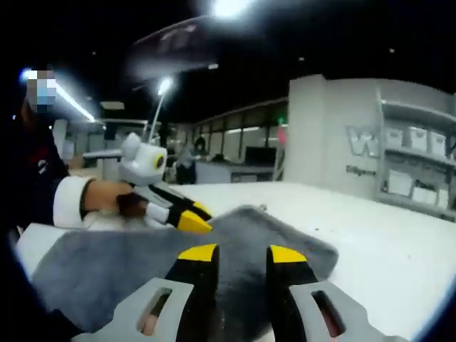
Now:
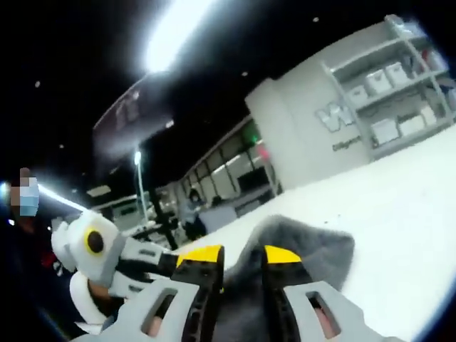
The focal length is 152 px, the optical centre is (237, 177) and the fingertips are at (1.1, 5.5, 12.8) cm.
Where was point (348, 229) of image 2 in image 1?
[335, 245]
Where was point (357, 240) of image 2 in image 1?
[340, 259]
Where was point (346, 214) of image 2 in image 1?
[339, 232]
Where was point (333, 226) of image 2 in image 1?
[323, 236]
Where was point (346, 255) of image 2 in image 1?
[326, 270]
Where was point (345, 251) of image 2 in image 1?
[328, 263]
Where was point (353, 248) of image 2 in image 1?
[335, 264]
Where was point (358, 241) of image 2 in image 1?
[340, 260]
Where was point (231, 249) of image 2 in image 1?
[214, 209]
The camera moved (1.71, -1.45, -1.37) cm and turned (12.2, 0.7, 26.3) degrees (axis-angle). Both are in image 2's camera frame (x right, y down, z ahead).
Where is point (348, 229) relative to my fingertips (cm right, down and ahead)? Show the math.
Same point in image 1: (335, 245)
Lens distortion: noticeable, but triangulation still works here
Corrected for the turn = (335, 245) rotated by (-12.2, -0.7, -26.3) degrees = (370, 229)
Shift in x = 370 − 348 = 22 px
Pixels from centre = 370 − 237 = 133 px
Depth = (focal length × move right − pixels from centre × move ahead) ÷ shift = (152 × 1.71 − 133 × (-1.37)) ÷ 22 = (259.92 − (-182.21)) ÷ 22 = 442.13 ÷ 22 = 20.1 cm
Right of the camera ≈ 19.3 cm
Down from the camera ≈ 9.1 cm
From the fingertips = (right, down, depth) − fingertips = (19.3, 9.1, 20.1) − (1.1, 5.5, 12.8) = (18.2, 3.6, 7.3) cm
Between the fingers? no
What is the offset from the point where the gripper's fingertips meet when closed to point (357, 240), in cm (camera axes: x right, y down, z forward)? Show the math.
Same point in image 1: (340, 259)
Lens distortion: too large to triangulate
Estimated depth ≈ 15.8 cm
Right of the camera ≈ 17.8 cm
Down from the camera ≈ 9.3 cm
From the fingertips = (right, down, depth) − fingertips = (17.8, 9.3, 15.8) − (1.1, 5.5, 12.8) = (16.7, 3.8, 3.0) cm
Between the fingers? no
